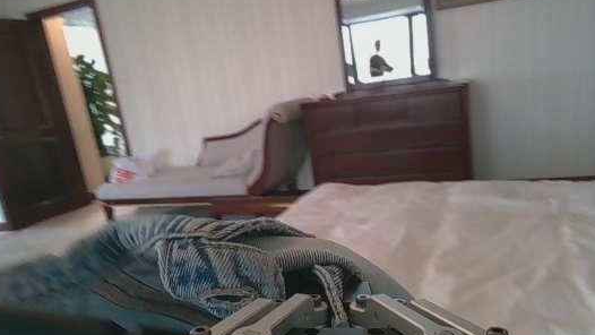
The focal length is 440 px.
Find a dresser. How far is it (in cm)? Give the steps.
Position in the image: (390, 134)
Opposite edges: (308, 137), (469, 129)
Span in pixels = √((469 − 308)² + (137 − 129)²) = 161 px
Physical span ≈ 111.4 cm
Depth = focal length × physical span ÷ span in pixels = 440 × 111.4 ÷ 161 = 304.4 cm
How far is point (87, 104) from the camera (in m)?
4.80
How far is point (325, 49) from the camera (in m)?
3.54
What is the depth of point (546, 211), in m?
1.21
